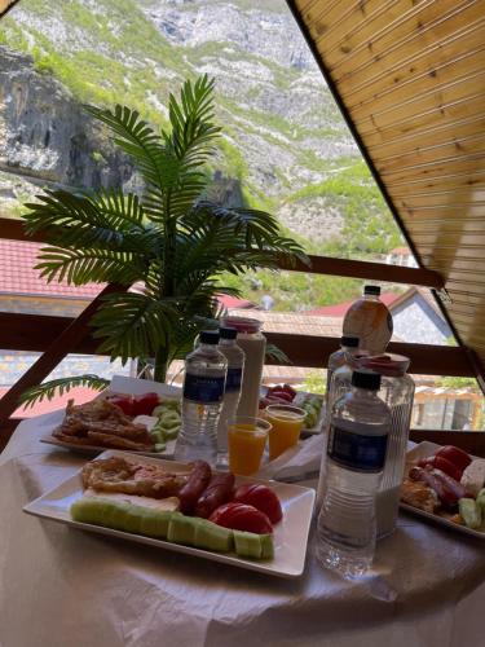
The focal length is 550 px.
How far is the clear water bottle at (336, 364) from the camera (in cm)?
114.7
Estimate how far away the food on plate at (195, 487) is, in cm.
83.0
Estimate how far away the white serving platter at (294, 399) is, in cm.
142.7
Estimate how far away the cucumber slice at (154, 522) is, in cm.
75.5
